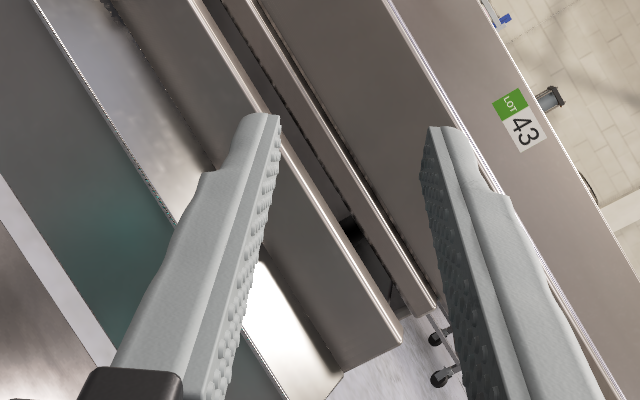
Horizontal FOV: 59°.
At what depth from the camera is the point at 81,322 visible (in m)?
1.270

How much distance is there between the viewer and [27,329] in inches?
36.00

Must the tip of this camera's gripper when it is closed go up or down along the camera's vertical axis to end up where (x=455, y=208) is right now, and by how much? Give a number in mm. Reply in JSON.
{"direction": "down", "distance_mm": 18}

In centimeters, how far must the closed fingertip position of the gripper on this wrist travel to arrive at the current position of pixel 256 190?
5.0

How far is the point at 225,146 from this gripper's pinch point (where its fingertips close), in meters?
0.131

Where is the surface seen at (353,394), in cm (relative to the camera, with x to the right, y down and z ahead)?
(14.3, 82.8, 242.9)

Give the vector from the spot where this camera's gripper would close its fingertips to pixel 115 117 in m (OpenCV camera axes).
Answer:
(-0.101, -0.021, 0.089)

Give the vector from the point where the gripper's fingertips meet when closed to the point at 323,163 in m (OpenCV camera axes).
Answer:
(-0.007, -0.004, 0.140)

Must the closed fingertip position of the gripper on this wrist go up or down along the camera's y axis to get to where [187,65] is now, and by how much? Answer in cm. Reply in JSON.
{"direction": "up", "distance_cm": 5.0}

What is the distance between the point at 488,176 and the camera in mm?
298

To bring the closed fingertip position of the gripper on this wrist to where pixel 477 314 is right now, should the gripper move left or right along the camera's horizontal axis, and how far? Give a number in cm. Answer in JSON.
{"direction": "right", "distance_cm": 1.8}

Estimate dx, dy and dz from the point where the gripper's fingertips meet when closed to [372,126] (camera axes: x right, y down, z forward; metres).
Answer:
(0.019, -0.023, 0.136)

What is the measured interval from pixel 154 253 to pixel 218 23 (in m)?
0.522

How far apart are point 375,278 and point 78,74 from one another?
223 mm

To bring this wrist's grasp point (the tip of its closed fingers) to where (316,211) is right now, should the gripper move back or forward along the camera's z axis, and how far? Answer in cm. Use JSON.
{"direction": "forward", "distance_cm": 11.6}

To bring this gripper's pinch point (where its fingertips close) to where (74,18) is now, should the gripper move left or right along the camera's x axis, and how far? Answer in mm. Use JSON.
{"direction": "left", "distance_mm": 121}

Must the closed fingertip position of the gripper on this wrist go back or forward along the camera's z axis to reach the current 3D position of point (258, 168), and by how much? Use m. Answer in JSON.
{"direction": "back", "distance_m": 0.033}

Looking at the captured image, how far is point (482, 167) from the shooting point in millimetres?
298

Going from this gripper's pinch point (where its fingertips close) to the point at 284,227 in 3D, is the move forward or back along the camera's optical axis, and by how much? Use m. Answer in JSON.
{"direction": "forward", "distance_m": 0.120}

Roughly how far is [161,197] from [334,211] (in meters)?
0.523
